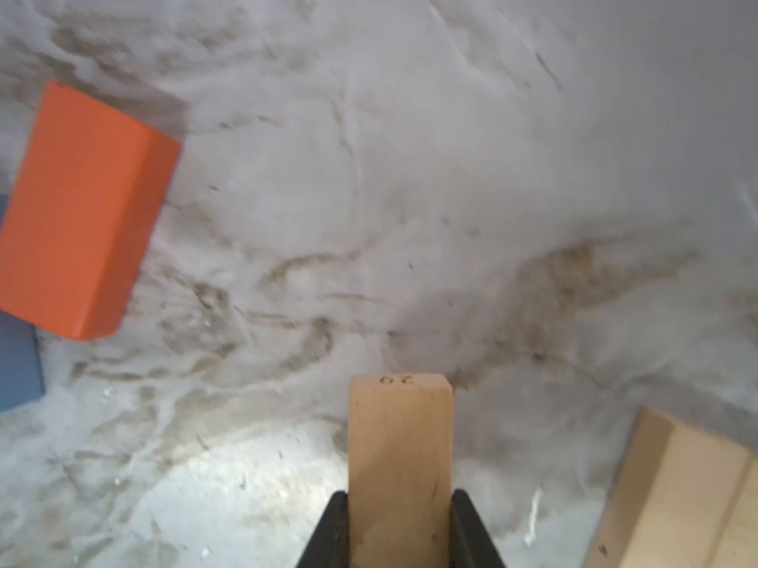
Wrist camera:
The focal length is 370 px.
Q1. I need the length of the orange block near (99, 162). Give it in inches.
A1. 2.3 in

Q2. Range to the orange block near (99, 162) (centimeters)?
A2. 9.6 cm

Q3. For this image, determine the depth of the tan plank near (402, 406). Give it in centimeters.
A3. 8.5 cm

